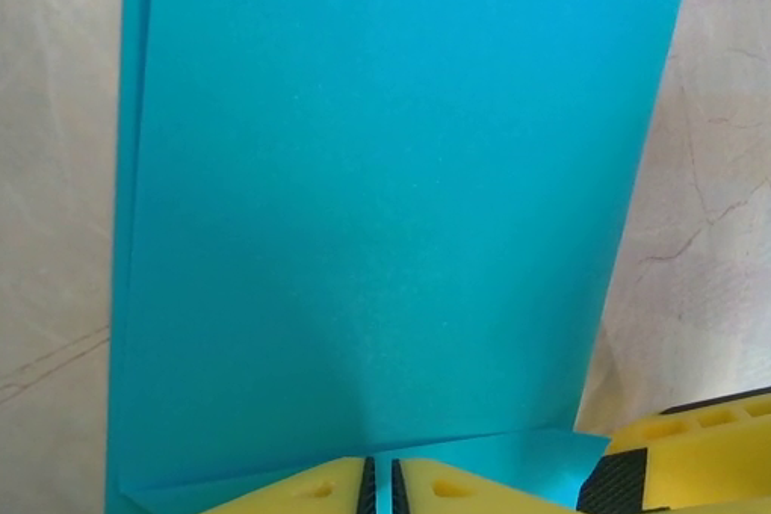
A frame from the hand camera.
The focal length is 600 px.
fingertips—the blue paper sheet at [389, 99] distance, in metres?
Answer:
0.059 metres
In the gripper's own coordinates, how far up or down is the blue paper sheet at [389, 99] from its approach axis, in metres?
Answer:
up 0.056 metres
